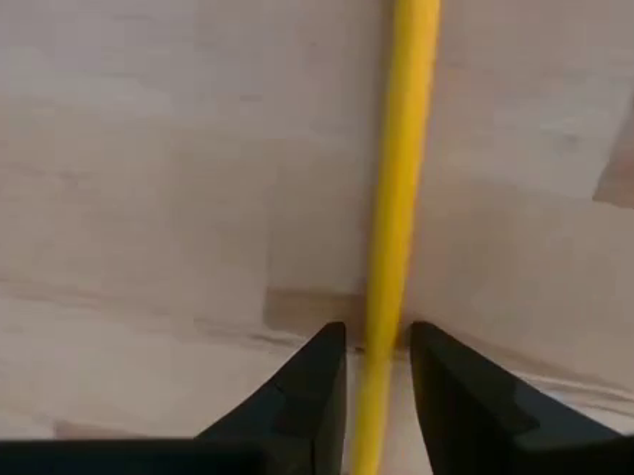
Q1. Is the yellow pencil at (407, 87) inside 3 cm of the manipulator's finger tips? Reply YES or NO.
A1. NO

